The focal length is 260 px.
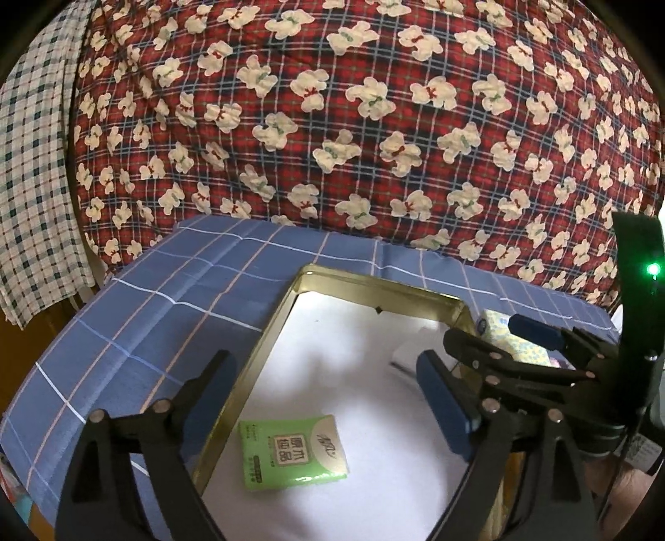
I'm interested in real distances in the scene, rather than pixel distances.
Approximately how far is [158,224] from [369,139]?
520mm

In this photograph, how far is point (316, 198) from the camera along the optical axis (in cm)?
43.3

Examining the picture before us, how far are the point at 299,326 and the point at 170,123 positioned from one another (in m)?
0.486

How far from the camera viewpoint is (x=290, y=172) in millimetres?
403

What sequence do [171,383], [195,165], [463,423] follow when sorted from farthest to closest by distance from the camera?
[195,165]
[171,383]
[463,423]

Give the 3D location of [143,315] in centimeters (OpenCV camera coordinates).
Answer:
(-21.4, 3.6, 24.2)

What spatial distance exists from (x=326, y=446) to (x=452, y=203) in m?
0.415

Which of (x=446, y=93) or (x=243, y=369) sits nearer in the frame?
(x=243, y=369)

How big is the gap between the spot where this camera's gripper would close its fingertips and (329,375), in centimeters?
9.8

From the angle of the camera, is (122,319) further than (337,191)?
No

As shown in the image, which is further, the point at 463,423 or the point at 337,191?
the point at 337,191

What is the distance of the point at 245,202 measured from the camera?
0.478m

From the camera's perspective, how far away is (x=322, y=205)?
1.443ft

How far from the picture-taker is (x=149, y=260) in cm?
33.0

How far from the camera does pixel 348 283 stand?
11.31 inches

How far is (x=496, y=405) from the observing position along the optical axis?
0.216ft

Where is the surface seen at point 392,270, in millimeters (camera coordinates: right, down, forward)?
(107, -22, 390)

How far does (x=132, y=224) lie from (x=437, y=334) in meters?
0.728

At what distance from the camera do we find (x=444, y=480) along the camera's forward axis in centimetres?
14.0

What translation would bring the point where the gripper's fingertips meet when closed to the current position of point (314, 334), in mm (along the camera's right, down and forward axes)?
(-10, 16, 123)

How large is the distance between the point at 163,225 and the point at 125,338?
1.356ft

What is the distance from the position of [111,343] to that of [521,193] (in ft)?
2.168

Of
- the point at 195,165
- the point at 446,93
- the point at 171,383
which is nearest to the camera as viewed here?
the point at 171,383

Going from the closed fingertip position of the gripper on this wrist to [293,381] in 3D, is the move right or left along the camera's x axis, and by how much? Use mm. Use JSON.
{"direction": "left", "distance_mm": 27}

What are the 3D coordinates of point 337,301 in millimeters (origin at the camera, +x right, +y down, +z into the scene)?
(14, 20, 296)

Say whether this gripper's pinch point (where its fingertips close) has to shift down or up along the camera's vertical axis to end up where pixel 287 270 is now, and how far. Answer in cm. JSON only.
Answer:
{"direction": "up", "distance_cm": 5.5}

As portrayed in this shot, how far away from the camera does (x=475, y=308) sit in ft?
1.124
